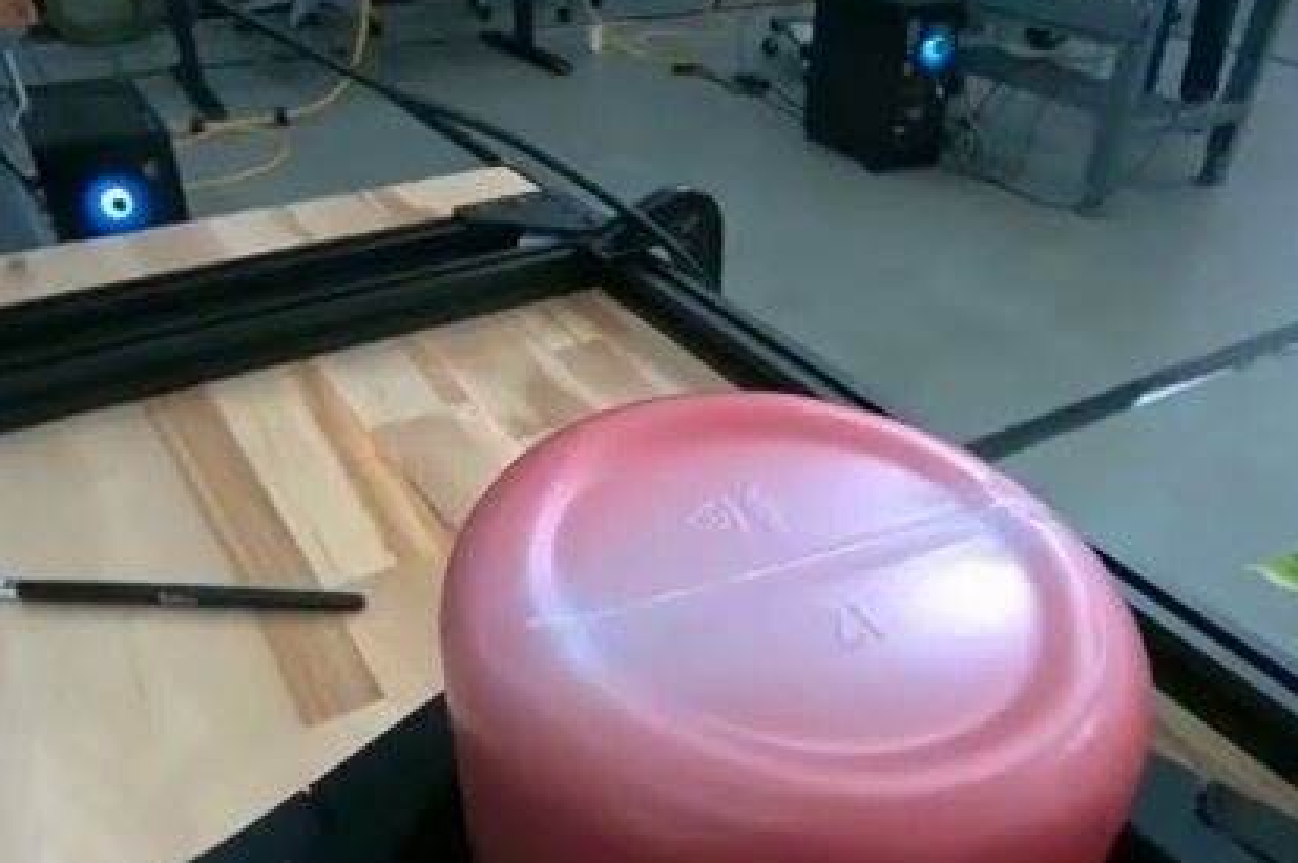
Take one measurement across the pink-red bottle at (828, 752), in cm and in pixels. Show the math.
Actual span ~ 4.3 cm
Opposite edges: (458, 752), (1142, 752)
Span in pixels = 1142 - 458 = 684 px
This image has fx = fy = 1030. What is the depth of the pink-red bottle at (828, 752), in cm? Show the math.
Distance from the camera = focal length * actual span / span in pixels = 1030 * 4.3 / 684 = 6.5 cm
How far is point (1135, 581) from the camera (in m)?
0.29
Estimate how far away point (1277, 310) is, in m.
2.38
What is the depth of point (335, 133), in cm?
332.1
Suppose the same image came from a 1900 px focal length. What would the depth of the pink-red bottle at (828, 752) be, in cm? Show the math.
Distance from the camera = focal length * actual span / span in pixels = 1900 * 4.3 / 684 = 11.9 cm
